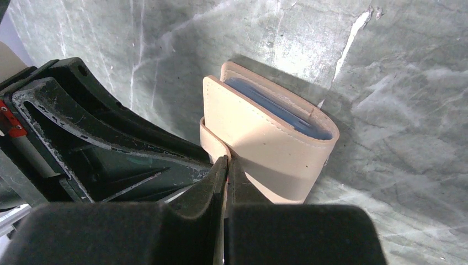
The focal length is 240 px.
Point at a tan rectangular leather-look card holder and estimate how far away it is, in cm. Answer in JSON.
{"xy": [283, 157], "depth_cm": 12.0}
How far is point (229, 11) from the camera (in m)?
0.12
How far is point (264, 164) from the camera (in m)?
0.13
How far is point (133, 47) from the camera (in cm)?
19.6
